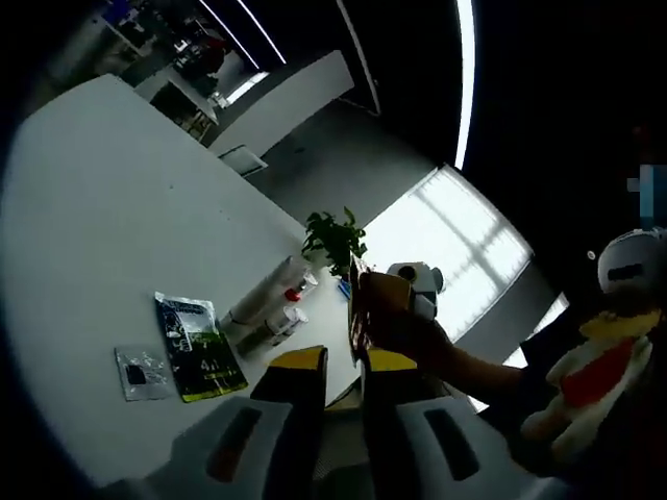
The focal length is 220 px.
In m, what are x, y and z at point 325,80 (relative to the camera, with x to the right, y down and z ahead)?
(-0.172, -2.361, 2.413)

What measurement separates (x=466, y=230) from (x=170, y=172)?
9.207ft

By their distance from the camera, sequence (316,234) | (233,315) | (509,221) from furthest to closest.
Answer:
(509,221)
(316,234)
(233,315)

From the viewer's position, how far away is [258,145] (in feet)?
8.846

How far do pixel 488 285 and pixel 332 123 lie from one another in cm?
348.2

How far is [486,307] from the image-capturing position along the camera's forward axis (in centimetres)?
207.1

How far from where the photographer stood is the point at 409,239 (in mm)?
2602

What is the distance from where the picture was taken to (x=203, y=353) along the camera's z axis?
241 millimetres

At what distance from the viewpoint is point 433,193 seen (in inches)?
104.03

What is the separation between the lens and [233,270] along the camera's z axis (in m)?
0.481

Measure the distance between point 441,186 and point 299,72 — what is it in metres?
2.414

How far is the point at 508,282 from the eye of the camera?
2.037 metres

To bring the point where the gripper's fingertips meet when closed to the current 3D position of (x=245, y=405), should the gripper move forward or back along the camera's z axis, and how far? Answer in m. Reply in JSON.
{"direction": "back", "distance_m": 0.072}

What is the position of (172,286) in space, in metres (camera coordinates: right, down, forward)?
(-0.263, 0.060, 0.274)

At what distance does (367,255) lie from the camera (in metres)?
2.719

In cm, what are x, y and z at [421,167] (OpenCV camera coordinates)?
(117.5, -115.9, 279.0)

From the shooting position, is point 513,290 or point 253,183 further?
point 253,183

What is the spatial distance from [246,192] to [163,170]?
612 millimetres

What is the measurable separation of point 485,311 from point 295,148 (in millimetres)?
3717

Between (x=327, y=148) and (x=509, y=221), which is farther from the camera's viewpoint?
(x=327, y=148)

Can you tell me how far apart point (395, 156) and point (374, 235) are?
1252 millimetres

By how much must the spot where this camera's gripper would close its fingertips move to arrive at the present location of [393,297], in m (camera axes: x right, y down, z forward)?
(0.045, -0.014, 0.038)

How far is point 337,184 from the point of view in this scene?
3.052 meters

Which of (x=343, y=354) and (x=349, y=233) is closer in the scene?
(x=343, y=354)

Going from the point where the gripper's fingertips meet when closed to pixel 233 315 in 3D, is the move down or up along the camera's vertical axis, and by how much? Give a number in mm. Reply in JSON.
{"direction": "down", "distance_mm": 55}

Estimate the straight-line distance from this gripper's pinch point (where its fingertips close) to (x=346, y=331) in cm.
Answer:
79.9

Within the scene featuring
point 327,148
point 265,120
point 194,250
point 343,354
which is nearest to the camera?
point 194,250
